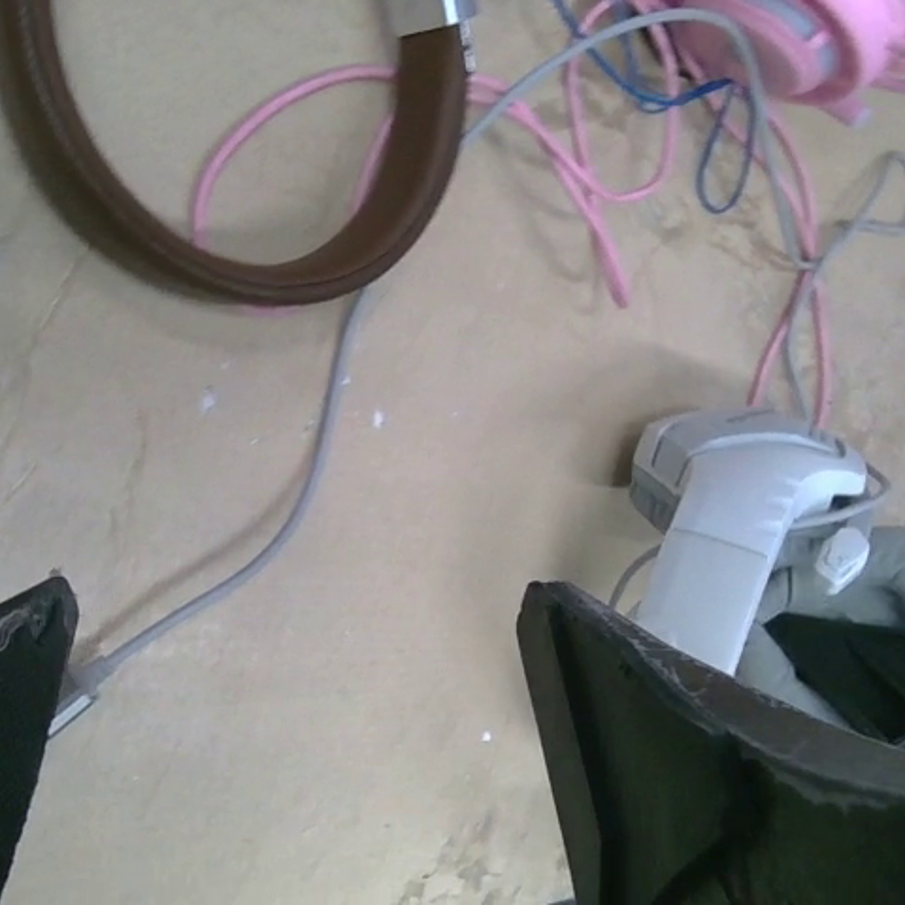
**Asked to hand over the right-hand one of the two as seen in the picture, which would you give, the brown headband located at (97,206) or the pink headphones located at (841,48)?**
the pink headphones

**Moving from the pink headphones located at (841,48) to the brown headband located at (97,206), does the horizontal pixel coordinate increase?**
no

